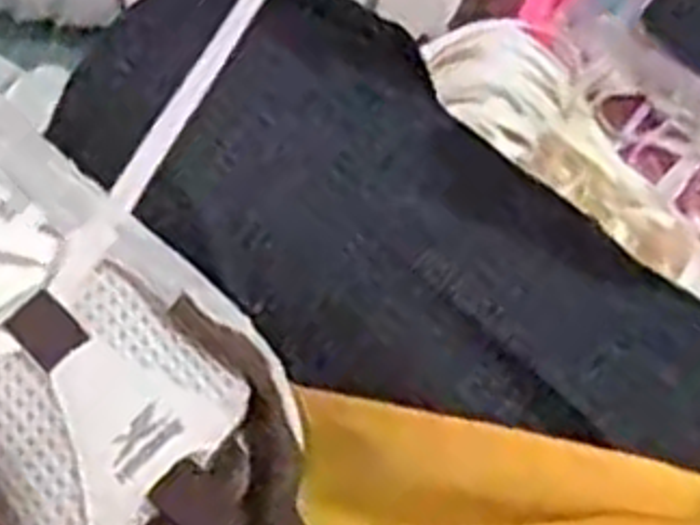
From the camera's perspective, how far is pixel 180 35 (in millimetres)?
426

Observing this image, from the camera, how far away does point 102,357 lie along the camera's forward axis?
0.35 m

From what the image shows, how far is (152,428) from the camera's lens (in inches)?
13.69

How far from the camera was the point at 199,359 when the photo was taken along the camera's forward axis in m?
0.36

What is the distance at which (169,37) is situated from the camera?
427 mm

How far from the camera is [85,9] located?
776mm

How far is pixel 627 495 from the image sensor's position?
371mm

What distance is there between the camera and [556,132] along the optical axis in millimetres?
752

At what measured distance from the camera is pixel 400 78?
44.6 cm
